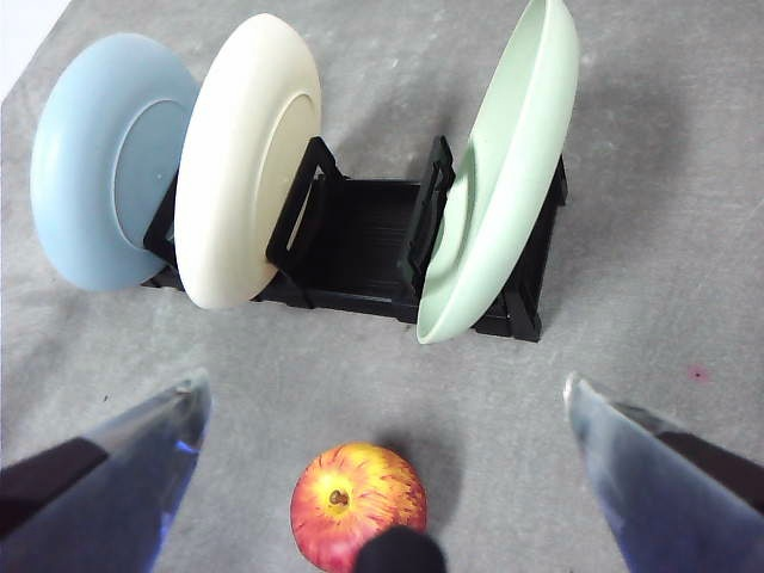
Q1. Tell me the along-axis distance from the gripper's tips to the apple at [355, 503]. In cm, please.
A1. 10.7 centimeters along the approach axis.

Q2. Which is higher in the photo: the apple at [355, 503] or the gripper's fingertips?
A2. The gripper's fingertips are higher in the photo.

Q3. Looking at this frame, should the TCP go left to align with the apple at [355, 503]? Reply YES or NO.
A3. YES

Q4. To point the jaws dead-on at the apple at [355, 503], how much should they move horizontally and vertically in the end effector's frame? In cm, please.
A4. It's 1.9 centimeters to the left and 13.6 centimeters down.

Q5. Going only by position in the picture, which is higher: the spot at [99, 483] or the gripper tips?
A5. The gripper tips are higher in the picture.

